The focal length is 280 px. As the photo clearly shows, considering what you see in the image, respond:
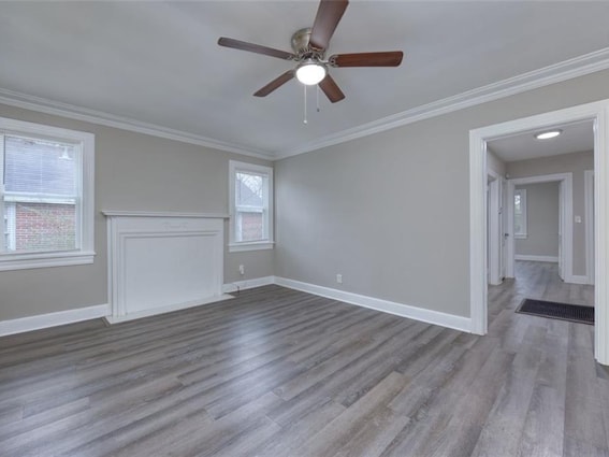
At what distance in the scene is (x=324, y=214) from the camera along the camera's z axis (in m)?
4.55

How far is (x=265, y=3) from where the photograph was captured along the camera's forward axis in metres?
1.75

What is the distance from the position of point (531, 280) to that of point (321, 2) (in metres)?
6.56

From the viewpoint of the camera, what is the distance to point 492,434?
1.57 meters

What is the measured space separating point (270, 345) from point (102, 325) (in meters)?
2.08

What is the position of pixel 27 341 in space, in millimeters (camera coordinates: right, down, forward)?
(-2773, 1130, 2838)

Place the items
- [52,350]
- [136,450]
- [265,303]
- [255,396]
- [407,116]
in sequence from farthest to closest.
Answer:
[265,303], [407,116], [52,350], [255,396], [136,450]

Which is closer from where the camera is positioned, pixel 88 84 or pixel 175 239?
pixel 88 84

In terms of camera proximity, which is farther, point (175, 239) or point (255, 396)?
point (175, 239)

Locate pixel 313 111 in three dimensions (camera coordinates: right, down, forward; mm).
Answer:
(105, -1424, 3408)

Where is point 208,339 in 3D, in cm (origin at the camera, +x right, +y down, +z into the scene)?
(-99, 115, 291)

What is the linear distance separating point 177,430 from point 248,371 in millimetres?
702

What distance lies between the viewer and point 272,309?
3.88 m

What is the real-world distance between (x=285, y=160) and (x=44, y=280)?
3782mm

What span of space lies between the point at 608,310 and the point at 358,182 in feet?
9.27

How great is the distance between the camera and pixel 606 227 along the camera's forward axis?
2.27 metres

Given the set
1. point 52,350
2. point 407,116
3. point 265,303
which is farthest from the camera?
point 265,303

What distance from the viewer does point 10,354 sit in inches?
101

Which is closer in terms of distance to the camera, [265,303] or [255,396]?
[255,396]

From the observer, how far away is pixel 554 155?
5597mm

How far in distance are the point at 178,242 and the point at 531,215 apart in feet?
31.7

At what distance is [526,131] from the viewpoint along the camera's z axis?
268cm

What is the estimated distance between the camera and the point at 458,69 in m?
2.47
